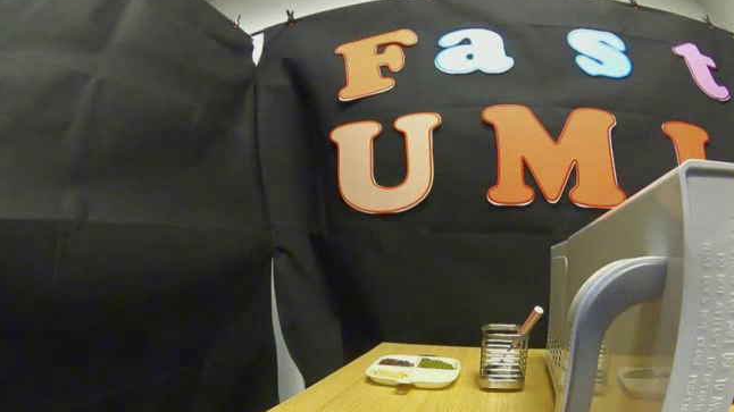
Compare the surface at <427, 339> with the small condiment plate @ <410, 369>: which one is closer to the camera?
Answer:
The small condiment plate @ <410, 369>.
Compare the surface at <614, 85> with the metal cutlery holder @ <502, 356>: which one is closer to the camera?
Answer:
The metal cutlery holder @ <502, 356>.
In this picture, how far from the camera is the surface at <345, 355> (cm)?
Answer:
105.4 centimeters.
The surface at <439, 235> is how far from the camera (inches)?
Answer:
37.2 inches.
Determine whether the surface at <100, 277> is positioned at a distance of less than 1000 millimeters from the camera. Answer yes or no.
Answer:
Yes.
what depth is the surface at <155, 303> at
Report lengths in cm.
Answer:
65.2 centimeters.
